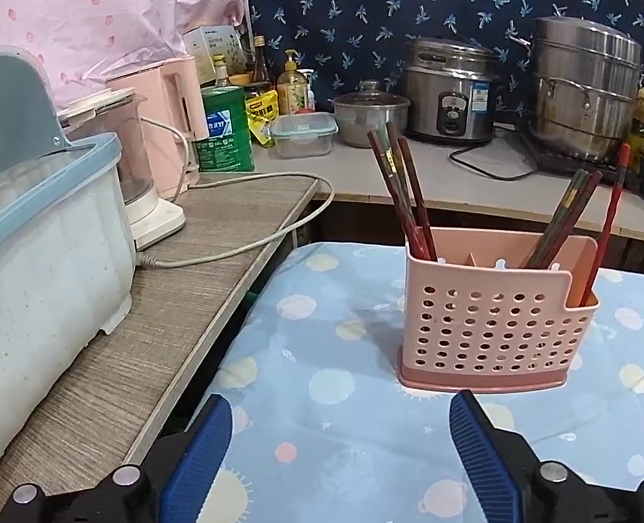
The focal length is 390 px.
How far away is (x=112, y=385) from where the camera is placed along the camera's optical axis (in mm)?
303

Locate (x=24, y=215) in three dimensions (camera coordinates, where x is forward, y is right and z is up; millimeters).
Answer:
(214, -213, 38)

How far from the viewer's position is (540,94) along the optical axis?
717 millimetres

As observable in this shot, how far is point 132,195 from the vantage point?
51.5 cm

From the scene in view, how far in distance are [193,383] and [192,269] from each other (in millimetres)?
138

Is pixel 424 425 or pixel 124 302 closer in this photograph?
pixel 424 425

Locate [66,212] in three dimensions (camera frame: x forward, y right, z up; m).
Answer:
(0.260, -0.206, 0.044)

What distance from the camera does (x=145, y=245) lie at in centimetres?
49.3

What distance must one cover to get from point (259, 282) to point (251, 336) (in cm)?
11.6

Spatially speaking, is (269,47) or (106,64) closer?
(106,64)

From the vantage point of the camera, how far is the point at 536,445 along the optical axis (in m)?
0.279

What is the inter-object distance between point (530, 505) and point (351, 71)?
124.7 cm

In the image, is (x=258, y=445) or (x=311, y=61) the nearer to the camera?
(x=258, y=445)

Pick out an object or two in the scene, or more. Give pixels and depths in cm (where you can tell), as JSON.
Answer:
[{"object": "cable", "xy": [238, 249]}, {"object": "pink perforated utensil caddy", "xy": [494, 320], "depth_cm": 29.8}, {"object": "blender", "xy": [137, 170], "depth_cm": 53.7}, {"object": "blue planet-print tablecloth", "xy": [337, 489], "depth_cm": 27.5}]

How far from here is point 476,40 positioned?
0.923 metres

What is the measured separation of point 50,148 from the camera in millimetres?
359

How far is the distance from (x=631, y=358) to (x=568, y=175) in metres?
0.537

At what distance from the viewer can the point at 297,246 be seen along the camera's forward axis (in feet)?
2.094
